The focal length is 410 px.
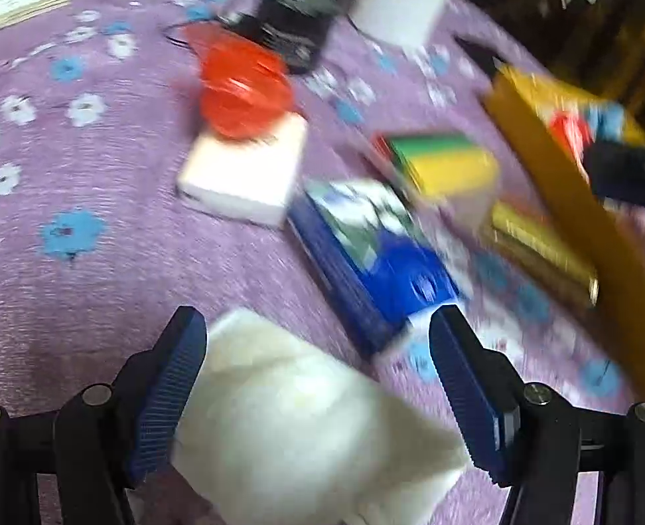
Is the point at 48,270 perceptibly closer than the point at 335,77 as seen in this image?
Yes

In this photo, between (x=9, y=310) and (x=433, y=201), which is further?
(x=433, y=201)

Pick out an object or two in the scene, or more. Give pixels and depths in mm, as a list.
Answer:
- white cloth (297, 440): 112 mm
- blue packet (377, 260): 149 mm
- tabletop (6, 288): 122 mm

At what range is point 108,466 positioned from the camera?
0.191 ft

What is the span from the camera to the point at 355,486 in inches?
4.37

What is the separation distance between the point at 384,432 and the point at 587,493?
0.13 m

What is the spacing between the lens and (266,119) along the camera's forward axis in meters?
0.17

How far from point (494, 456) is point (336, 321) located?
0.323ft

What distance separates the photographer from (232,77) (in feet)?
0.52

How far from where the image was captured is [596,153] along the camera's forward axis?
5.39 inches

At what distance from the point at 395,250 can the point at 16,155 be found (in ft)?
0.60

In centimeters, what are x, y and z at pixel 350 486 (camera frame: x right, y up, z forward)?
(0.8, -6.8, 11.1)

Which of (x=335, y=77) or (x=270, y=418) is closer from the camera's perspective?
(x=270, y=418)

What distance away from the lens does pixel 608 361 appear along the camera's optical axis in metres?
0.19

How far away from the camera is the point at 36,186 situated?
15.0cm

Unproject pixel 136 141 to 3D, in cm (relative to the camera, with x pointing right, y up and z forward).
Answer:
(-9.4, 5.9, 18.5)

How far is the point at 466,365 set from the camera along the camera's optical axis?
9.0 cm

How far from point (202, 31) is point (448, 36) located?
399 mm
